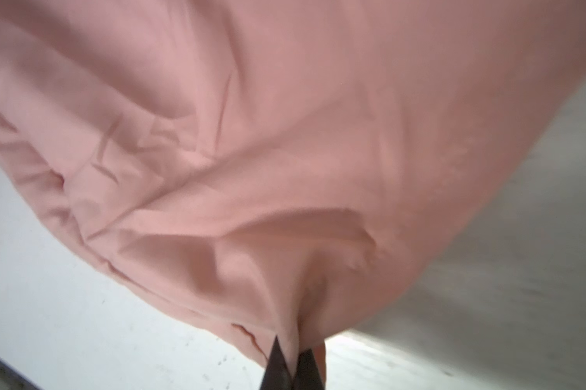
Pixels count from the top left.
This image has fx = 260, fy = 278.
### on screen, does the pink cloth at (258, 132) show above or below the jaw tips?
The pink cloth at (258, 132) appears above the jaw tips in the photo.

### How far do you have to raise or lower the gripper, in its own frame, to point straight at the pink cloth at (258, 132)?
In gripper coordinates, the vertical correction needed to align with the pink cloth at (258, 132) is 0.055 m up.

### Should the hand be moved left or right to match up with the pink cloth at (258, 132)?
To grasp the pink cloth at (258, 132), the jaws have to slide left.

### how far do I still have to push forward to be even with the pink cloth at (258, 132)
Only counting the approach direction, the pink cloth at (258, 132) is forward of the fingertip plane by 0.069 m.

